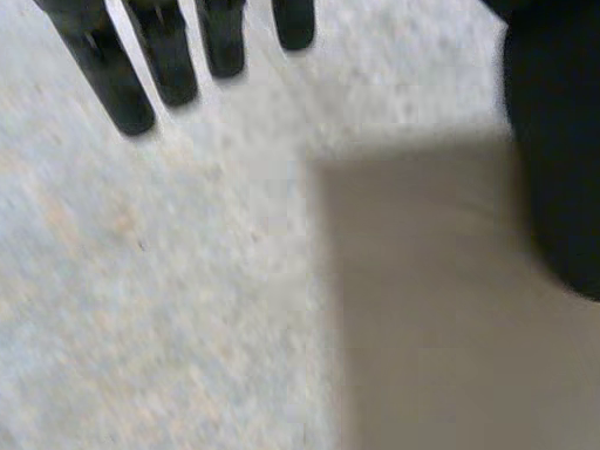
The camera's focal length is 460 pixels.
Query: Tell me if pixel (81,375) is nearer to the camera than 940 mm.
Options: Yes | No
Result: Yes
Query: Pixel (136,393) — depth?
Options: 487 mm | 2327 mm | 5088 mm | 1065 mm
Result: 487 mm
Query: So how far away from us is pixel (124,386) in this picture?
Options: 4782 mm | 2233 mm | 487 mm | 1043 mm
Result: 487 mm
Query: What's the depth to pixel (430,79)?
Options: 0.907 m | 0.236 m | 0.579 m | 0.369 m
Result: 0.579 m
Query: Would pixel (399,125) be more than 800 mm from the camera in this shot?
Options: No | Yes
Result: No
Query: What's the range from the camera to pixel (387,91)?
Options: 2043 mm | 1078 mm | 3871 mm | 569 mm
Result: 569 mm
